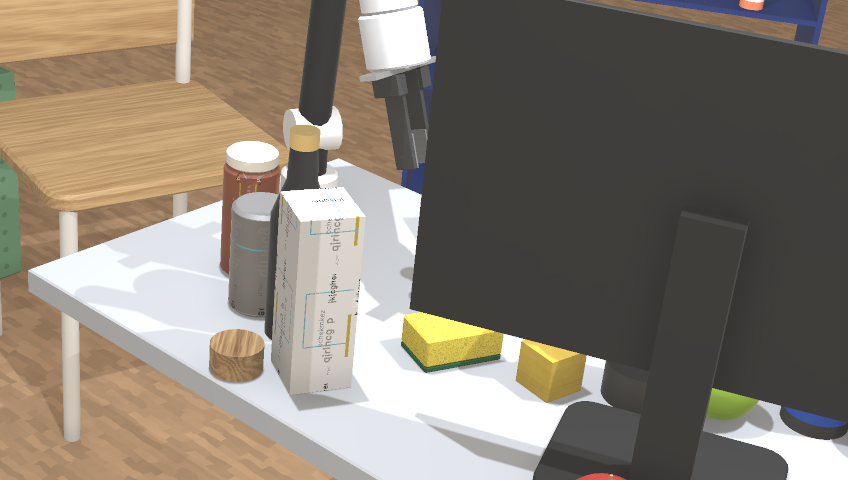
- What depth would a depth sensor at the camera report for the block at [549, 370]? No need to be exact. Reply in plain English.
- Roughly 5 ft from the viewpoint.
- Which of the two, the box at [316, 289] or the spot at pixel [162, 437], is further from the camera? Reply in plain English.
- The spot at pixel [162, 437].
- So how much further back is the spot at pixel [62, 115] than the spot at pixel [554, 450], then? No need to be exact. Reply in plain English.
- Close to 4 ft.
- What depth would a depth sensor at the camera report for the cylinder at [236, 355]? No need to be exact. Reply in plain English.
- Roughly 5 ft.
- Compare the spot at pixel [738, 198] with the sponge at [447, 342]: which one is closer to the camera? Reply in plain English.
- the spot at pixel [738, 198]
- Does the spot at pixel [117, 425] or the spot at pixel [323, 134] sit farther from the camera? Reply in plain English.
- The spot at pixel [117, 425] is the farther one.
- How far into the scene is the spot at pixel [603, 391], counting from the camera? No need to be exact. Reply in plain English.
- It's roughly 5 ft from the lens.
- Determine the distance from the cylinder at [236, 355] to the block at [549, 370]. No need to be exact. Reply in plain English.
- Somewhere around 1 ft.
